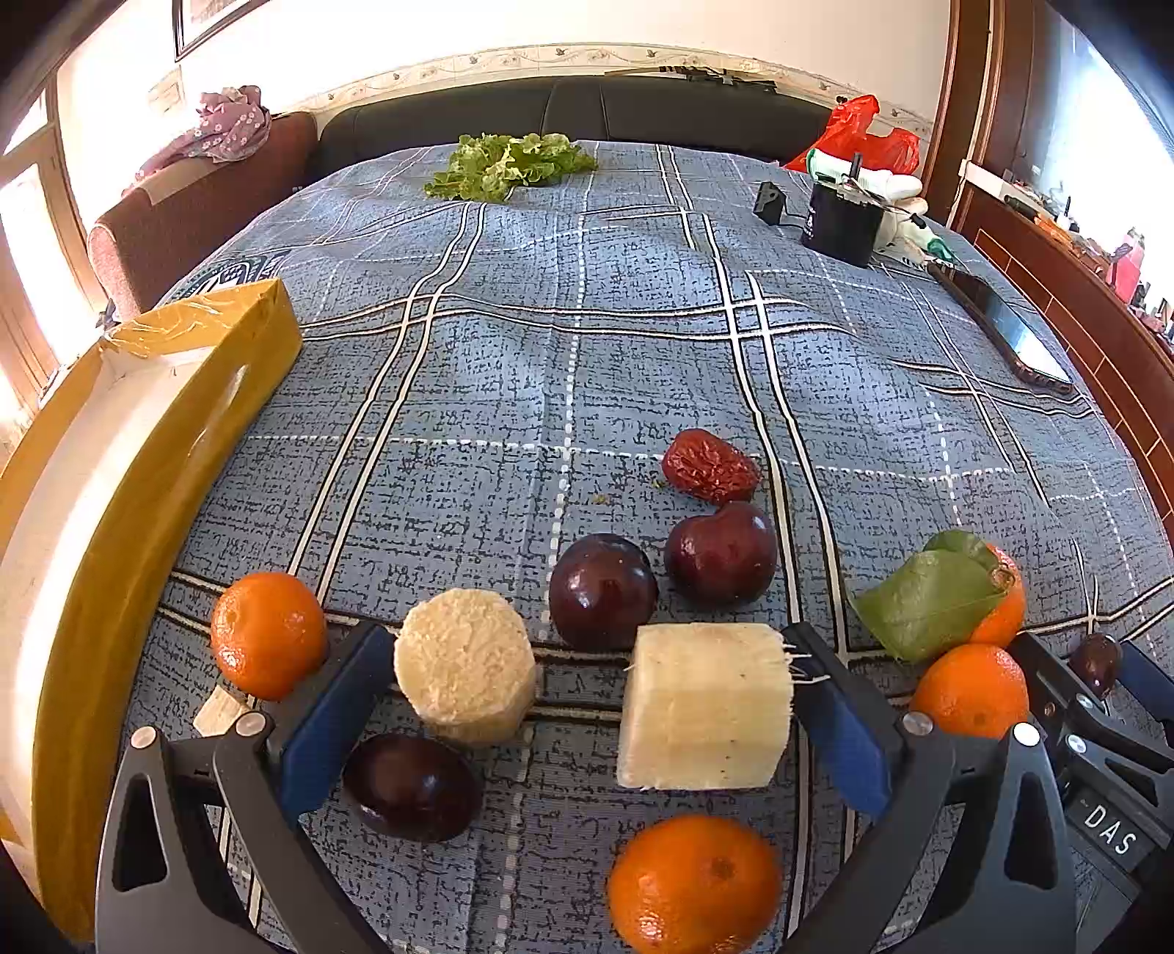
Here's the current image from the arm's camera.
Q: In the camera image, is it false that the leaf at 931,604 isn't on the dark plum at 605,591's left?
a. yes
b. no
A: b. no
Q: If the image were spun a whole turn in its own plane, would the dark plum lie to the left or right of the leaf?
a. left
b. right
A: a. left
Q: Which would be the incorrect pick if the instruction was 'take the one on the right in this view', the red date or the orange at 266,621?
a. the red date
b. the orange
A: b. the orange
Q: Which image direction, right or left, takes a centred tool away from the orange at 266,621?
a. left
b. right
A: b. right
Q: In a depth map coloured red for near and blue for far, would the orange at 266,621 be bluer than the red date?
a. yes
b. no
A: b. no
